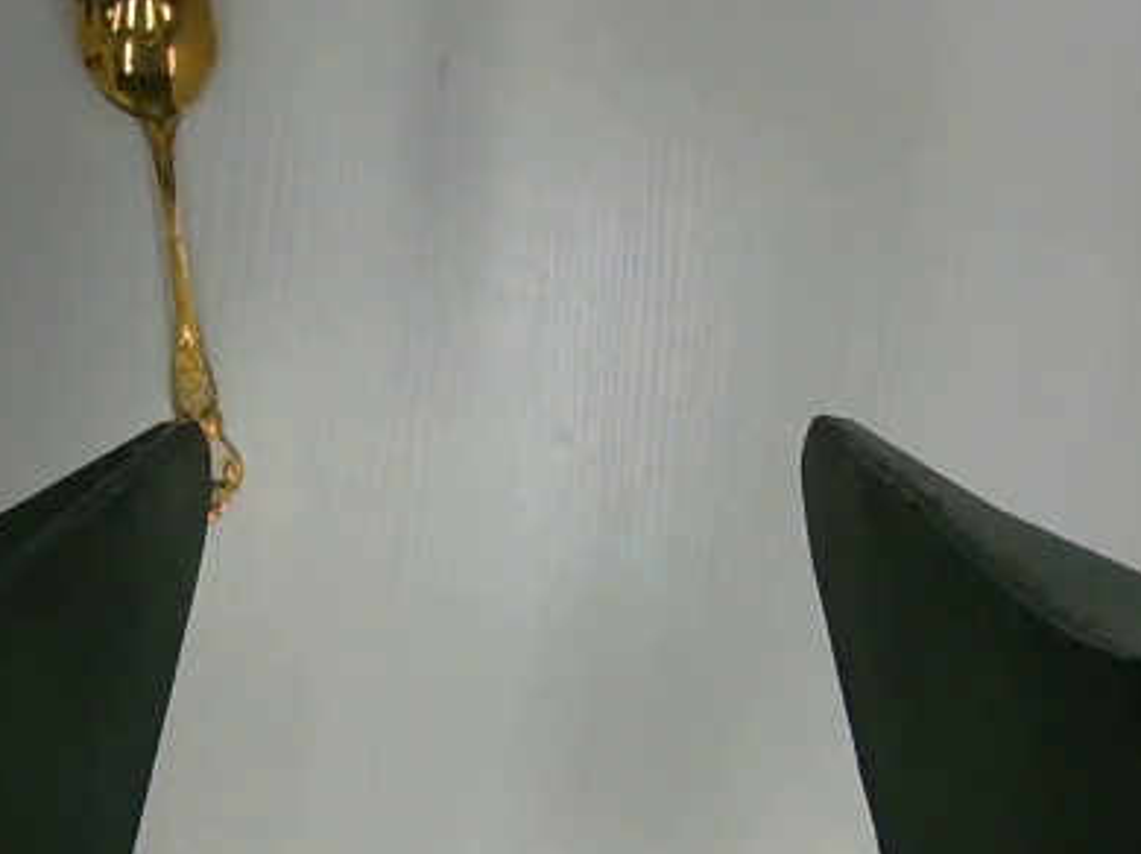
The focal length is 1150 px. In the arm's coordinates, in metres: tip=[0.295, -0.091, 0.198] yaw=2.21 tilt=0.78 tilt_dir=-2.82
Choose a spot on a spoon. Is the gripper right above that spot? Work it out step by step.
Spoon: at (153, 127)
Going straight down, the gripper lands at: (317, 285)
Offset right in the picture ≈ -0.042 m
Offset up in the picture ≈ 0.045 m
Picture right, in the arm's axes = (cos(yaw), sin(yaw)) = (cos(2.21), sin(2.21)) = (-0.597, 0.803)
Picture up, in the arm's axes = (-sin(yaw), cos(yaw)) = (-0.803, -0.597)
Move = offset right × picture right + offset up × picture up = -0.042 × (-0.597, 0.803) + 0.045 × (-0.803, -0.597) = (-0.011, -0.061) m
Goal = tip + move = (0.295, -0.091) + (-0.011, -0.061) = (0.284, -0.152) m
Length of the move = √((-0.011)² + (-0.061)²) = 0.062 m
Lined up (within 0.02 m)? 0.062 ≥ 0.02, so no
